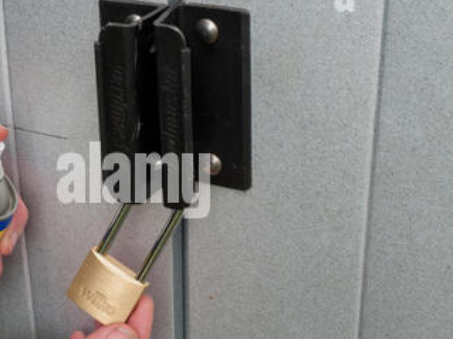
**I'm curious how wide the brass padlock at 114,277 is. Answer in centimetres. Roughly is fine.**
4 centimetres

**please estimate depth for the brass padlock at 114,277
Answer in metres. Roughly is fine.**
0.72 metres

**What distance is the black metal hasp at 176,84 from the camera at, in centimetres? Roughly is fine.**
65 centimetres

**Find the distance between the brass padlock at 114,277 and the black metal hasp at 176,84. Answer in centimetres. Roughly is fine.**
13 centimetres

